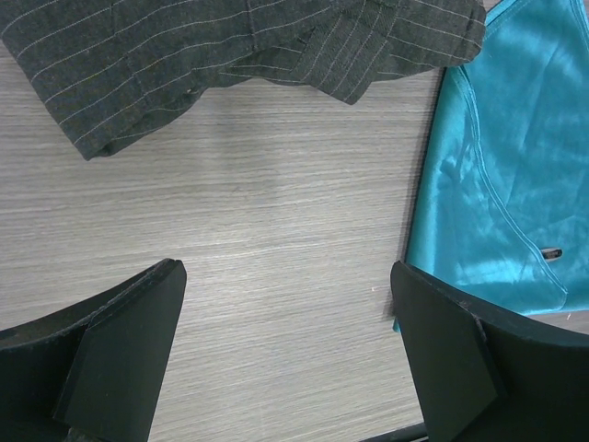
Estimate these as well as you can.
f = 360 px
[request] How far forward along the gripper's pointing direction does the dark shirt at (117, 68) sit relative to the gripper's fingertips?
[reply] 0.097 m
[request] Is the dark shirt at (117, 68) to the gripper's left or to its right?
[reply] left
